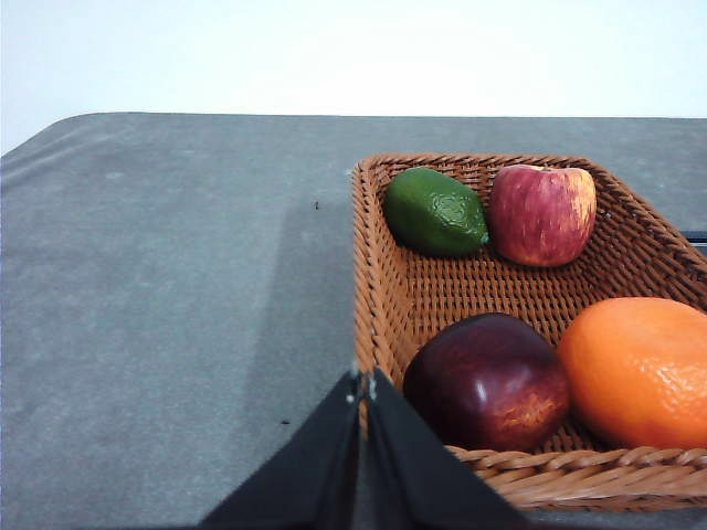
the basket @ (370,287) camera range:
10 inches
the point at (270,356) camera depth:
12 inches
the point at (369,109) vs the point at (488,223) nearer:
the point at (488,223)
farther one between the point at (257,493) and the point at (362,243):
the point at (362,243)
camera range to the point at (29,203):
18 inches
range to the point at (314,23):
25 inches
